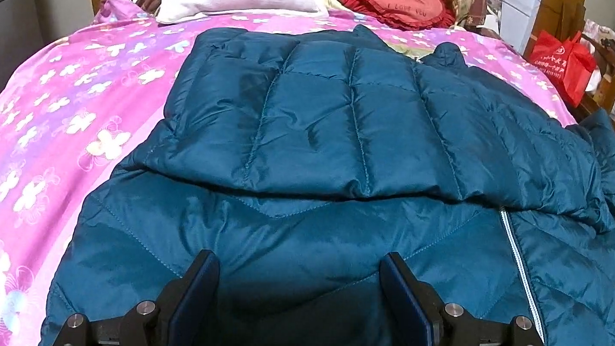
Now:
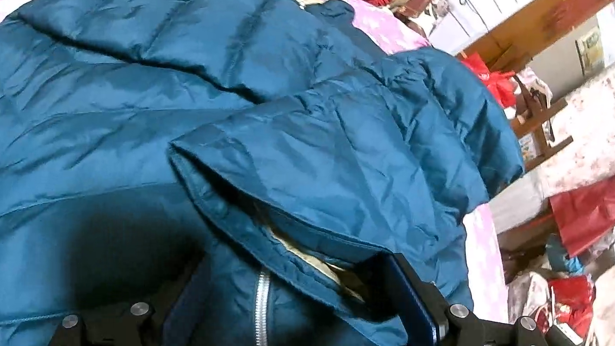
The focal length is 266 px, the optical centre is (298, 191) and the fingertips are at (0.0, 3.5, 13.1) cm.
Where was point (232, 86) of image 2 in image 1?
[466, 197]
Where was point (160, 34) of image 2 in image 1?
[364, 159]
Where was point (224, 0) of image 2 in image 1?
[381, 90]
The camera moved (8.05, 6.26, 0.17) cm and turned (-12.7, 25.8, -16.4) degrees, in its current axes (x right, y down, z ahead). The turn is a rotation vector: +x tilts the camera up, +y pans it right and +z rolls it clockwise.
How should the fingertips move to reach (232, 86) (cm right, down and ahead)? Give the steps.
Match in image 1: (466, 197)
Lens distortion: too large to triangulate
Estimated depth ≈ 17.4 cm
Right of the camera ≈ -4.7 cm
Down from the camera ≈ -7.4 cm
From the fingertips = (right, down, depth) - fingertips = (-4.7, -7.4, 17.4) - (0.0, 3.5, 13.1) = (-4.7, -10.9, 4.3) cm
Would closing now pinch that exact spot? no
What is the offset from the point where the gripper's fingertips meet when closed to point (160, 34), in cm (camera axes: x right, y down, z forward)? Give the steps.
Match in image 1: (364, 159)
Lens distortion: too large to triangulate
Estimated depth ≈ 15.3 cm
Right of the camera ≈ -10.3 cm
Down from the camera ≈ -11.7 cm
From the fingertips = (right, down, depth) - fingertips = (-10.3, -11.7, 15.3) - (0.0, 3.5, 13.1) = (-10.3, -15.2, 2.2) cm
Would closing now pinch that exact spot? no
